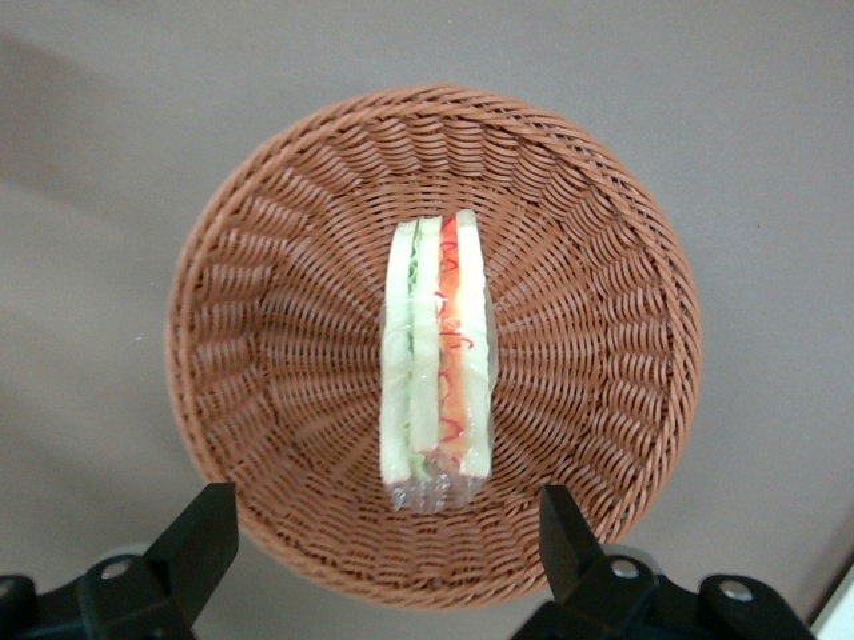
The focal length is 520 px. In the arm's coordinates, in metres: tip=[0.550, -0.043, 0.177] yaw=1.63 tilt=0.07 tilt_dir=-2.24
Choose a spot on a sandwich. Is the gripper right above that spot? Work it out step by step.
Sandwich: pixel (437, 367)
Going straight down, the gripper lands at: (407, 437)
Error right in the picture ≈ 0.012 m
Error up in the picture ≈ 0.026 m
Picture right, in the arm's axes = (cos(yaw), sin(yaw)) = (cos(1.63), sin(1.63)) = (-0.059, 0.998)
Picture up, in the arm's axes = (-sin(yaw), cos(yaw)) = (-0.998, -0.059)
Move = error right × picture right + error up × picture up = 0.012 × (-0.059, 0.998) + 0.026 × (-0.998, -0.059) = (-0.027, 0.010) m
Goal = tip + move = (0.550, -0.043) + (-0.027, 0.010) = (0.523, -0.033) m
Distance to move = √((-0.027)² + 0.010²) = 0.029 m
Lined up (within 0.02 m)? 0.029 ≥ 0.02, so no
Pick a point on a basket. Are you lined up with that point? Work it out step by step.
Basket: pixel (280, 335)
Going straight down, the gripper lands at: (407, 437)
Error right in the picture ≈ -0.089 m
Error up in the picture ≈ 0.028 m
Picture right, in the arm's axes = (cos(yaw), sin(yaw)) = (cos(1.63), sin(1.63)) = (-0.059, 0.998)
Picture up, in the arm's axes = (-sin(yaw), cos(yaw)) = (-0.998, -0.059)
Move = error right × picture right + error up × picture up = -0.089 × (-0.059, 0.998) + 0.028 × (-0.998, -0.059) = (-0.023, -0.090) m
Goal = tip + move = (0.550, -0.043) + (-0.023, -0.090) = (0.527, -0.133) m
Distance to move = √((-0.023)² + (-0.090)²) = 0.093 m
Lined up (within 0.02 m)? 0.093 ≥ 0.02, so no
